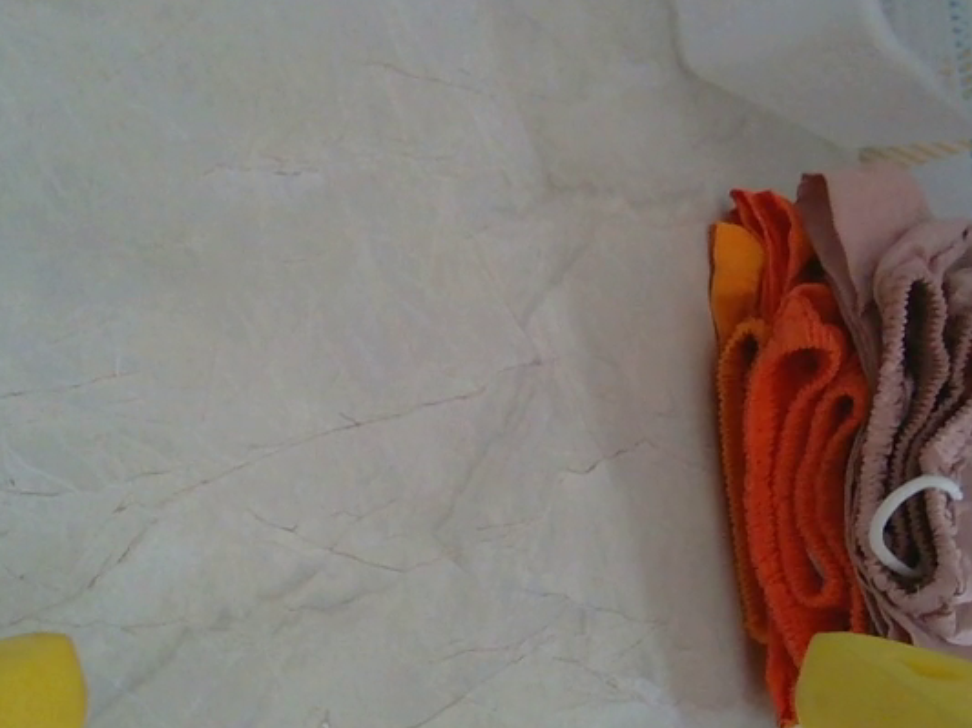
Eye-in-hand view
Question: how much do we shift the wrist sideways to center the fingers on the white drawstring at 925,482
I need it in meters.
Answer: right by 0.220

Question: Project the fingertip-to-white drawstring at 925,482 vector onto the approach axis: how long is it (meters)? Digits only.
Answer: 0.201

